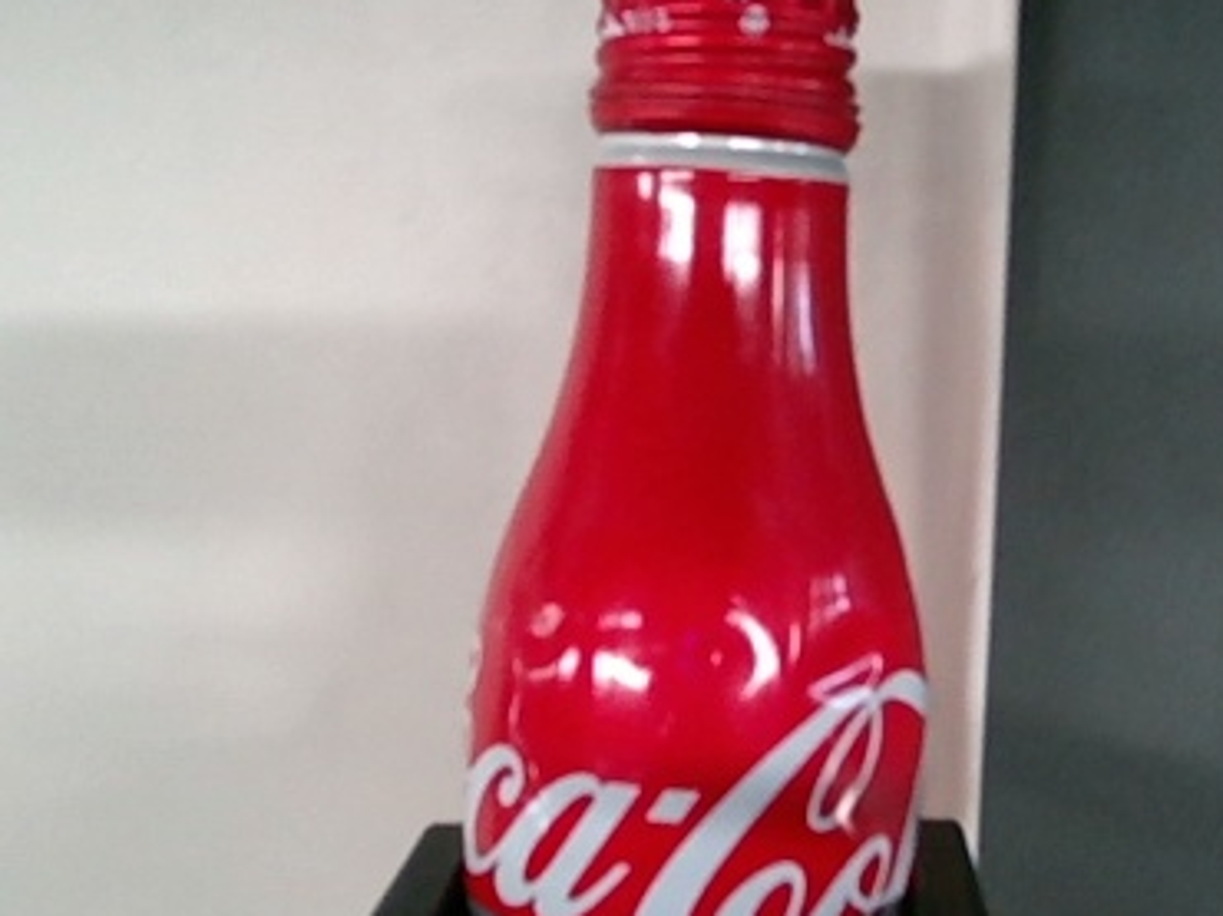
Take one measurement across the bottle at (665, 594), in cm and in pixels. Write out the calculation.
Real size ≈ 4.1 cm
Edges: (490, 585), (912, 607)
Size in pixels = √((912 − 490)² + (607 − 585)²) = 423 px
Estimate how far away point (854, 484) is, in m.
0.120
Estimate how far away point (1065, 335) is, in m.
0.192
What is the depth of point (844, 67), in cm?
12.1
